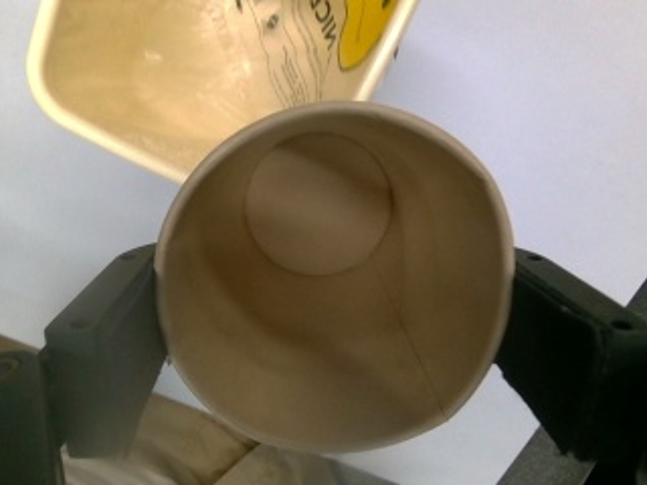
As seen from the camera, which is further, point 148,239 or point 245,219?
point 148,239

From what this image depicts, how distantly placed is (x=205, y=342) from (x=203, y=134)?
28.4 cm

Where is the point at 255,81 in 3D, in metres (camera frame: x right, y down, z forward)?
(-0.053, -0.125, 0.336)

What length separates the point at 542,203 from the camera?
0.409 m

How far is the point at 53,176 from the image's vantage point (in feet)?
1.138

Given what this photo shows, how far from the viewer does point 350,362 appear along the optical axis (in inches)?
3.97

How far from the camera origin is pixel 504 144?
0.390 metres

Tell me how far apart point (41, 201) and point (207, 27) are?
0.199m

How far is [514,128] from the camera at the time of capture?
1.268 feet

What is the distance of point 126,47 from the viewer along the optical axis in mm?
298

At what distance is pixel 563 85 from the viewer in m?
0.381

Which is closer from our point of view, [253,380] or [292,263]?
[253,380]

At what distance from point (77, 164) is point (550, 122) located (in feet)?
1.310

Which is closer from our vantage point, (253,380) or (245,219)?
(253,380)

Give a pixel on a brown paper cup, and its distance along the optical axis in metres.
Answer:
(332, 273), 0.162 metres

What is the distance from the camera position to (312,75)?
328 millimetres

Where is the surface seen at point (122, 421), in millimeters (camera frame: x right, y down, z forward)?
(-32, 29, 68)
